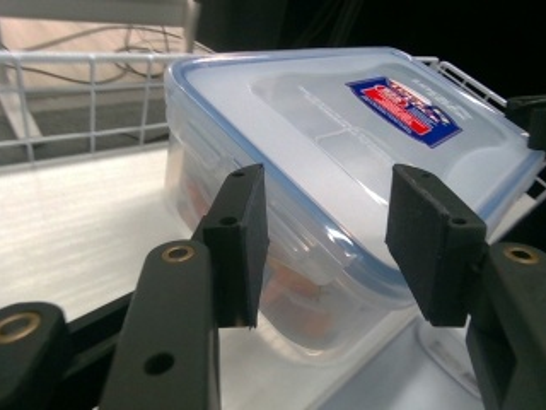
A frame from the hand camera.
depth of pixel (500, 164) Pixel (500, 164) sits about 18cm away.
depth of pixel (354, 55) Pixel (354, 55) sits about 22cm away.
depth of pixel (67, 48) Pixel (67, 48) sits about 170cm away.
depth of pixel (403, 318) Pixel (403, 318) sits about 42cm away.
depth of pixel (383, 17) Pixel (383, 17) sits about 132cm away.
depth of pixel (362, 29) Pixel (362, 29) sits about 143cm away.
